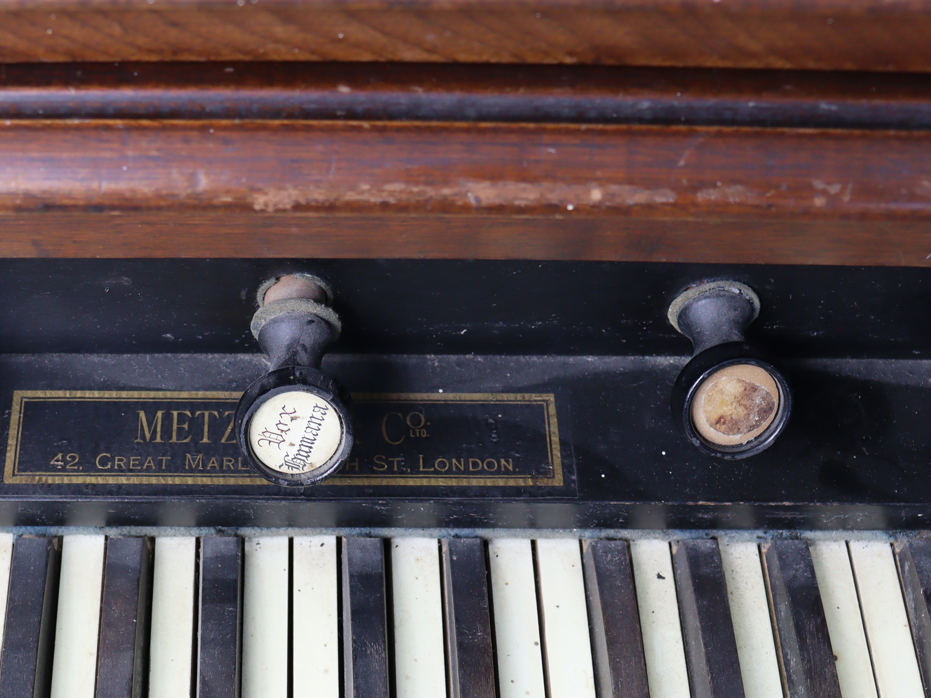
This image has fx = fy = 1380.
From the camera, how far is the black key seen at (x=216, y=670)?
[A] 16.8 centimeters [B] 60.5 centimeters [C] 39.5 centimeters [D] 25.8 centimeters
C
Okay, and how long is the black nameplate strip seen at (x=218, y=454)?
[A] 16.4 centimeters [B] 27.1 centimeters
A
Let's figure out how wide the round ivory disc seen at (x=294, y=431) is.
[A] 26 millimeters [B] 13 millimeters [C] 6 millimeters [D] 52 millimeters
A
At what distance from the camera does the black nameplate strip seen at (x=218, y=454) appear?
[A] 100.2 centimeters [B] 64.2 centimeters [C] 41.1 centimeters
C
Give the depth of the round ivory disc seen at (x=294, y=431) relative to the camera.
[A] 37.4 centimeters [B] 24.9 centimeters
A
